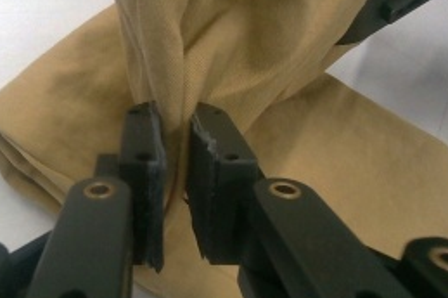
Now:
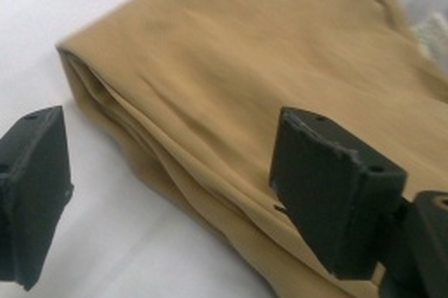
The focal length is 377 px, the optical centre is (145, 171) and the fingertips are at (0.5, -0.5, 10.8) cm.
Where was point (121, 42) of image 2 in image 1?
[34, 102]
